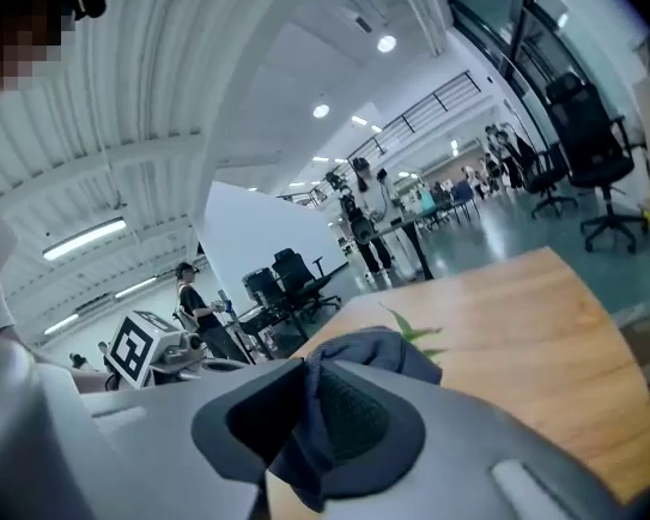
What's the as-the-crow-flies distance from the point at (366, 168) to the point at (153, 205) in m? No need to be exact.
I'd say 3.1 metres.
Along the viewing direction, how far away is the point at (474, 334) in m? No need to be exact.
About 0.4 metres.
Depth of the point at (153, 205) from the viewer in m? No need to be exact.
Around 2.1 metres.
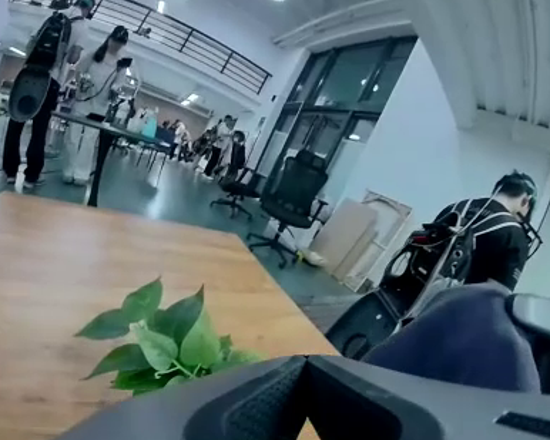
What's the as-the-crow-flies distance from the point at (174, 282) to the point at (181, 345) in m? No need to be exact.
I'd say 0.4 metres.
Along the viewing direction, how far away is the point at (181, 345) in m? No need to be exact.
About 0.2 metres.
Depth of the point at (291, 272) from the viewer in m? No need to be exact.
Around 2.2 metres.
